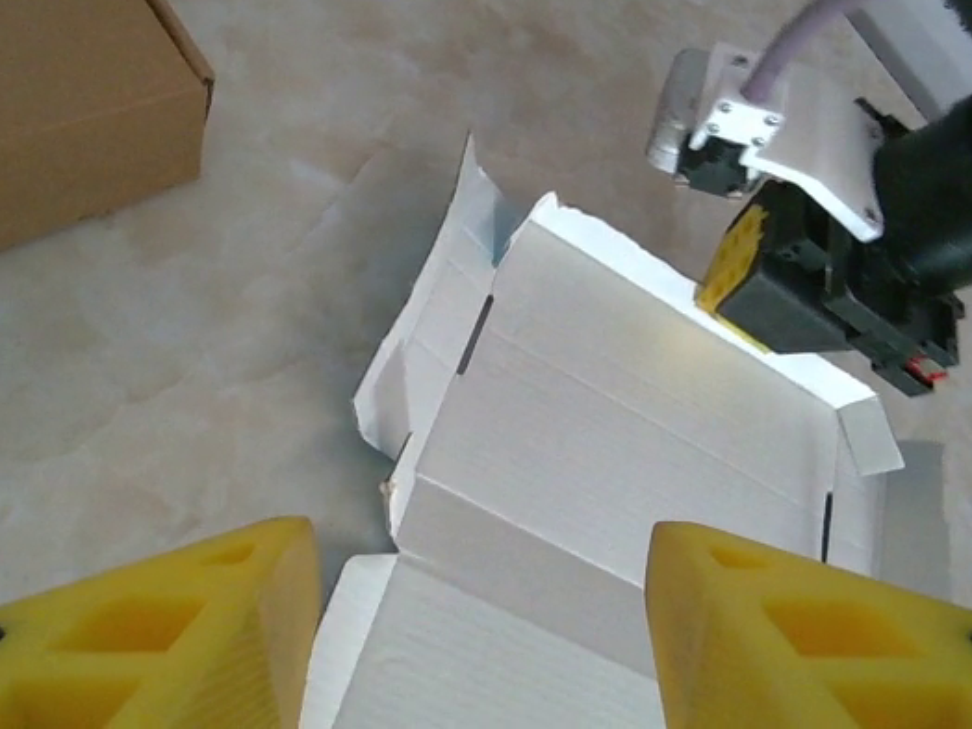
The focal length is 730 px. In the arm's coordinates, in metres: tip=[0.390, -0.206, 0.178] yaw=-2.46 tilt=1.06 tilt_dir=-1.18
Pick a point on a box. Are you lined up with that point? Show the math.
Box: pixel (54, 84)
Spot straight below the gripper: (238, 646)
Offset right in the image ≈ -0.089 m
Offset up in the image ≈ 0.141 m
Image right, in the arm's axes = (cos(yaw), sin(yaw)) = (cos(-2.46), sin(-2.46)) = (-0.777, -0.630)
Image up, in the arm's axes = (-sin(yaw), cos(yaw)) = (0.630, -0.777)
Move = offset right × image right + offset up × image up = -0.089 × (-0.777, -0.630) + 0.141 × (0.630, -0.777) = (0.158, -0.053) m
New position = tip + move = (0.390, -0.206) + (0.158, -0.053) = (0.548, -0.259) m
Distance to move = √(0.158² + (-0.053)²) = 0.167 m
Lined up (within 0.02 m)? 0.167 ≥ 0.02, so no
